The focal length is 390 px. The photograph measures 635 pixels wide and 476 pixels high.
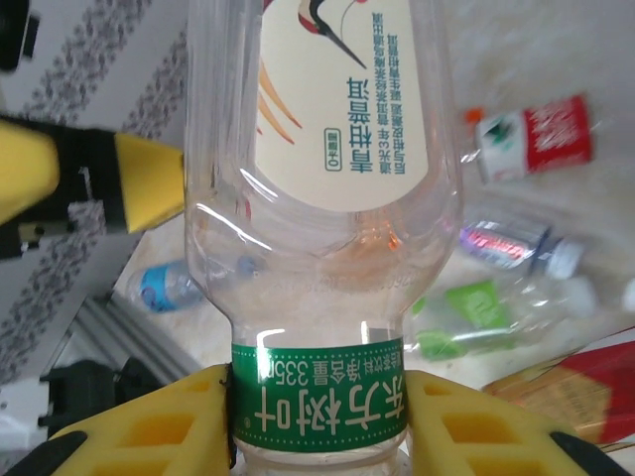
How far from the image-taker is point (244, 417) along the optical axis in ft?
0.253

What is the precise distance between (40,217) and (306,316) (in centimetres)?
19.7

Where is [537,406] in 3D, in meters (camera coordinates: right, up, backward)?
(0.152, -0.114, -0.268)

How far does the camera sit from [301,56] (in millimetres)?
82

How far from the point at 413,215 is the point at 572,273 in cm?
33.3

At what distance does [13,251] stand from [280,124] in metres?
0.169

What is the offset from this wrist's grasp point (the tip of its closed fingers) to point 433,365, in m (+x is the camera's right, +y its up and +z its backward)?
(0.110, -0.083, -0.281)

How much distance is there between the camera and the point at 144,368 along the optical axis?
0.576 meters

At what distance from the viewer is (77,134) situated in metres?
0.218

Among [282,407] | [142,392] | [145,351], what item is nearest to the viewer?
[282,407]

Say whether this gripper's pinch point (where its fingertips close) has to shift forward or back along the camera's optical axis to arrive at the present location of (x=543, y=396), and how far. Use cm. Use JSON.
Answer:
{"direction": "forward", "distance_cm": 17.5}

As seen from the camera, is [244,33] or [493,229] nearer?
[244,33]

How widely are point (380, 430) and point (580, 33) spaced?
0.516 meters

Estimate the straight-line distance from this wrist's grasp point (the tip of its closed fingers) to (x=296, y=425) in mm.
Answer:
23

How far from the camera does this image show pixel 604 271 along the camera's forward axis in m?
0.330

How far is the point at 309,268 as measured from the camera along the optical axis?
7.6cm

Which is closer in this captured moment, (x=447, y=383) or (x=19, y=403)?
(x=447, y=383)

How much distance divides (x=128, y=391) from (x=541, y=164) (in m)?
0.548

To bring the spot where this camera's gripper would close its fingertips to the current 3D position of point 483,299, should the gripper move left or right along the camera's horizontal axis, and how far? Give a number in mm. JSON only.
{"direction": "right", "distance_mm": 135}

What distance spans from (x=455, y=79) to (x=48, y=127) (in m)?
0.445

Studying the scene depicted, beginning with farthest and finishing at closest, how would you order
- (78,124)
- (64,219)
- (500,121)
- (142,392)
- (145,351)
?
1. (78,124)
2. (145,351)
3. (142,392)
4. (500,121)
5. (64,219)

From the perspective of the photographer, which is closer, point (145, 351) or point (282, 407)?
point (282, 407)

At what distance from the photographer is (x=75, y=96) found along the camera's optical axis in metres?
0.628

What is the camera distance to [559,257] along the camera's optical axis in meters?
0.315

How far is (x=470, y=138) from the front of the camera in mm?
389

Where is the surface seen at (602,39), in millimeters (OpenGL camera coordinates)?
(300, 214, -407)

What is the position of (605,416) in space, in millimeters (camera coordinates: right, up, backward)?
(184, -111, -247)
